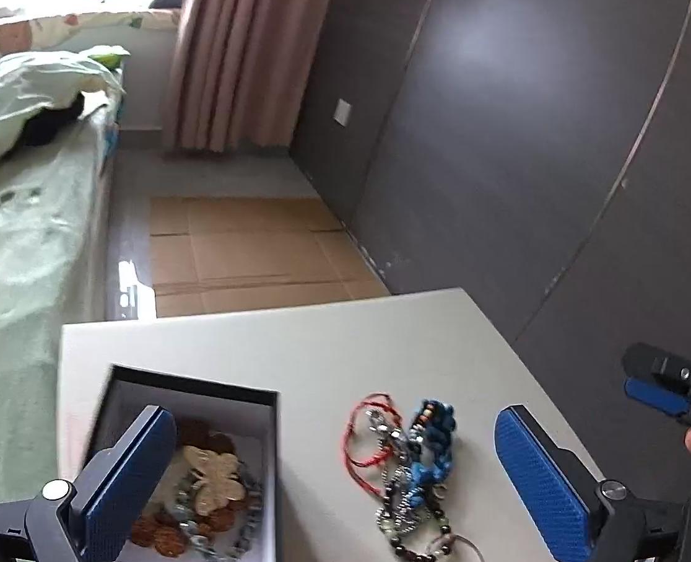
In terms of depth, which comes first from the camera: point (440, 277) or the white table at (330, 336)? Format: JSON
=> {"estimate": "white table at (330, 336)"}
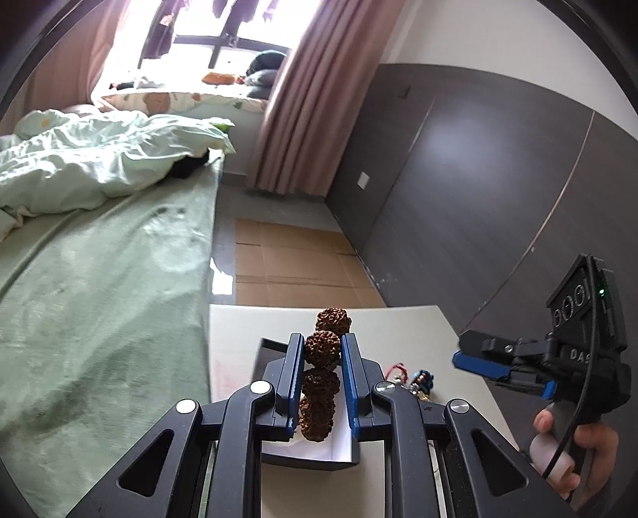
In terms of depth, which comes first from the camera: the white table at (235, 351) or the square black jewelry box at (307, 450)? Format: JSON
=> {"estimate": "square black jewelry box"}
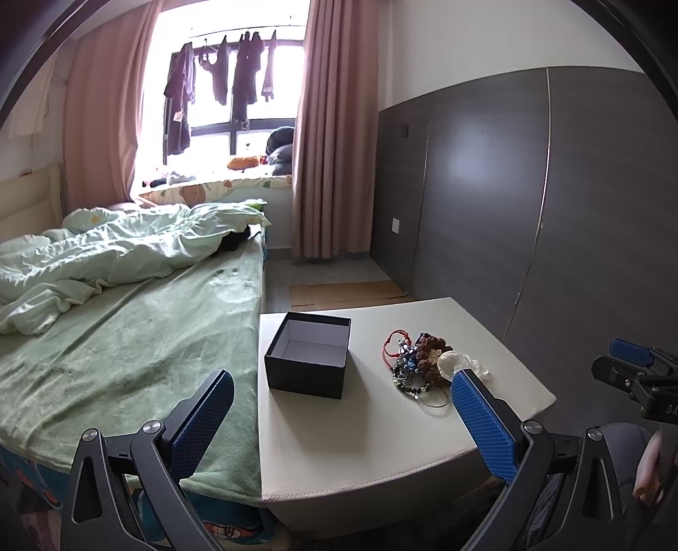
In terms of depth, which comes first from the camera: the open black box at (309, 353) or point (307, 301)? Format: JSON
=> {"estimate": "open black box at (309, 353)"}
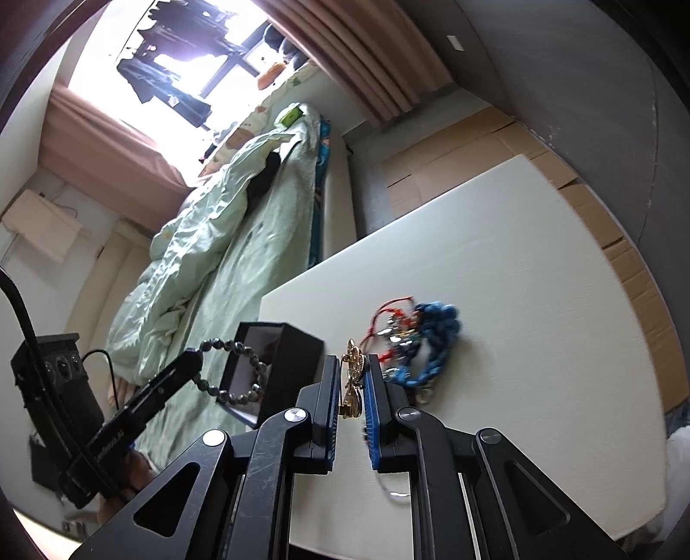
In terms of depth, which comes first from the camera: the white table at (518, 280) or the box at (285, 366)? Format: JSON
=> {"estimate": "white table"}
